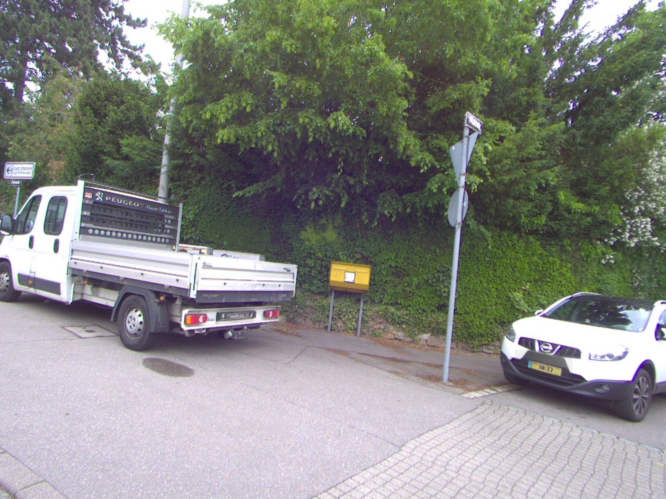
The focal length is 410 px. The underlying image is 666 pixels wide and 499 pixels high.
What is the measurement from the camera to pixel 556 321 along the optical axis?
661cm

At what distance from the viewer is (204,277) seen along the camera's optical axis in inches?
189

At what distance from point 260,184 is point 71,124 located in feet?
28.1

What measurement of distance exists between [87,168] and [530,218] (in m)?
11.0

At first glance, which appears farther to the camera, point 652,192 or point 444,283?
point 652,192

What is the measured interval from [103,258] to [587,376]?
22.0 feet

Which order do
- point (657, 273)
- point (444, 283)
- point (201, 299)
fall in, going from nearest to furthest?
point (201, 299) → point (444, 283) → point (657, 273)

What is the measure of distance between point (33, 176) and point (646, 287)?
57.5ft

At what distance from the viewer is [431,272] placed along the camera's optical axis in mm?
8951

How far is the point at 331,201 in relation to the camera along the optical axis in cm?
896

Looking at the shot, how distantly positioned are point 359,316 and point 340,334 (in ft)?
1.84

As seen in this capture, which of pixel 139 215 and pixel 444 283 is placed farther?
pixel 444 283

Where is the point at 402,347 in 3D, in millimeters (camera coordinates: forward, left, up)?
(8633, -1446, -1975)

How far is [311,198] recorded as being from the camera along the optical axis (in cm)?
923

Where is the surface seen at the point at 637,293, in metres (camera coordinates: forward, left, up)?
(11.03, -7.81, -1.09)

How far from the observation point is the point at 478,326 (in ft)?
29.7

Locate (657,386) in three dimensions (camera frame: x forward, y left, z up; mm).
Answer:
(5843, -4430, -1803)

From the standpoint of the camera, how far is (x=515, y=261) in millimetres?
9166

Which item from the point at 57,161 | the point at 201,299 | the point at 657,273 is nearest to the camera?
the point at 201,299

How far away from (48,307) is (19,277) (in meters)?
0.78

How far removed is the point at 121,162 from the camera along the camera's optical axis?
32.8 ft

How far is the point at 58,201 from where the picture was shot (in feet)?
21.3
